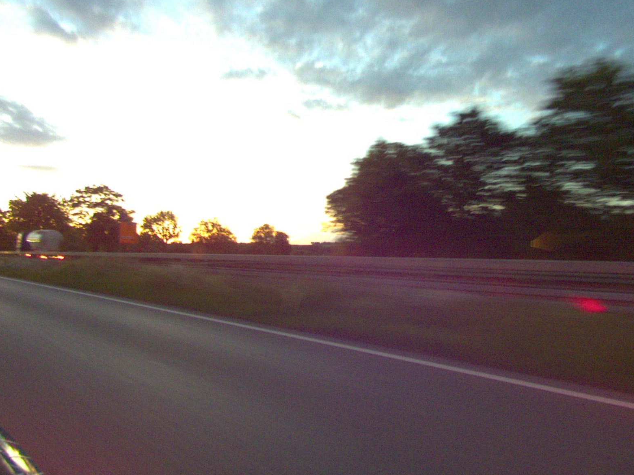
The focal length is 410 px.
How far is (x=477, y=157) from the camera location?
20.0 meters

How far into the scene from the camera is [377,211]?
24711mm

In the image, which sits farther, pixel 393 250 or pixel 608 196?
pixel 393 250

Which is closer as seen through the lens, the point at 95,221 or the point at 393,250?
the point at 393,250

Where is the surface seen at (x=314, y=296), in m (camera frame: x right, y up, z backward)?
(-0.04, -1.21, -8.53)

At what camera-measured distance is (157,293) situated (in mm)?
11734

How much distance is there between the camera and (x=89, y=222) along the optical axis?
57.4m

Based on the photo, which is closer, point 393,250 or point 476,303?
point 476,303

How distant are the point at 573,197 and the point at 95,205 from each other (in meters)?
56.2

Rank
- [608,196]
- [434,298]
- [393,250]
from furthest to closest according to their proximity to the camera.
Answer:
1. [393,250]
2. [608,196]
3. [434,298]

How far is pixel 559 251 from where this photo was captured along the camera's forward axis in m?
18.2

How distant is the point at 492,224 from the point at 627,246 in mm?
5540

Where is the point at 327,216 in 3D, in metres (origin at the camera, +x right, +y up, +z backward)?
(0.91, 1.68, -33.73)

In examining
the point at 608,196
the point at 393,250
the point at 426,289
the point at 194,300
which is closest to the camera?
the point at 426,289

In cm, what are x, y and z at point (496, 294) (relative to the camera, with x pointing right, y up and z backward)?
(337, -104, -752)

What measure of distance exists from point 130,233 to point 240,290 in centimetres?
4280

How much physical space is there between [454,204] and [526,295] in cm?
1705

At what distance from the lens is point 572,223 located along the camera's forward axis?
17.6 metres

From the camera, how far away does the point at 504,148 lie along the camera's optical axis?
19150mm

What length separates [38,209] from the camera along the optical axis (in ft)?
217

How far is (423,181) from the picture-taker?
2472 centimetres

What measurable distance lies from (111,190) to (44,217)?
17.4 metres

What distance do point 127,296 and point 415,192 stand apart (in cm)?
1618
